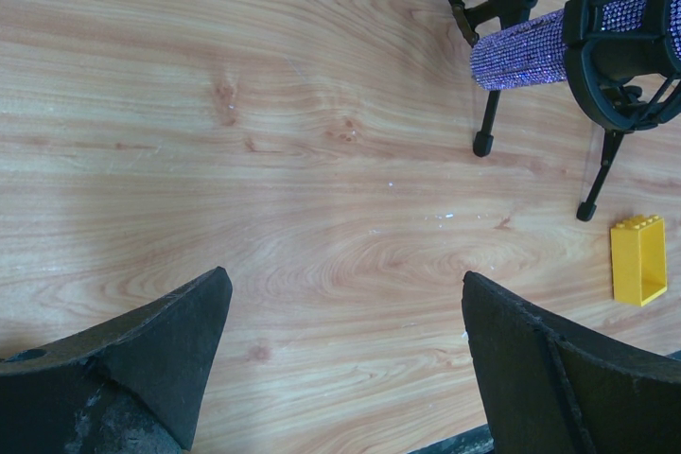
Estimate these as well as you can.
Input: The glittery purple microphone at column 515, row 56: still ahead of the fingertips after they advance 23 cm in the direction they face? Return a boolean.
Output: False
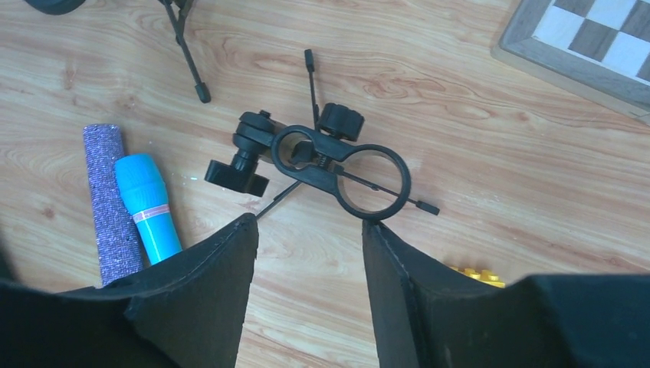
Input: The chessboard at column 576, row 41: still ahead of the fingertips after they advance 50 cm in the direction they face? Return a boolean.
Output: False
